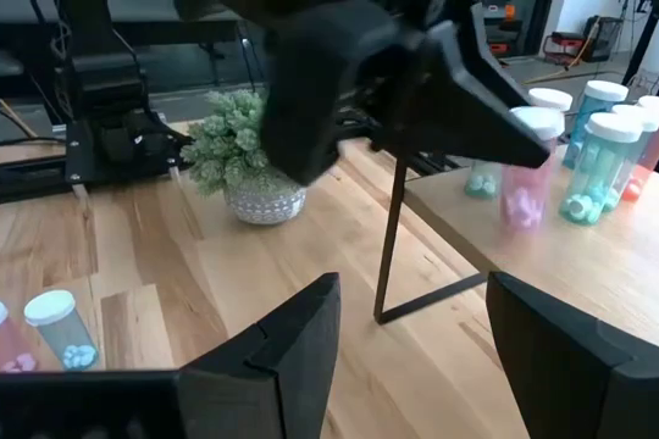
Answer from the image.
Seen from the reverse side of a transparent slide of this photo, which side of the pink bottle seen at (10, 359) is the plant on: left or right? left
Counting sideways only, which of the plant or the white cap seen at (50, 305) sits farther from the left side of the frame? the plant
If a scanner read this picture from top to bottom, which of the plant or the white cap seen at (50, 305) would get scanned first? the plant
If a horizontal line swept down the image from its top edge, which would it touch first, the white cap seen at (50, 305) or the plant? the plant
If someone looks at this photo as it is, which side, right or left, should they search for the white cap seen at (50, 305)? left
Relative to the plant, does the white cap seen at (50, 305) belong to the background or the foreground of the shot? the foreground
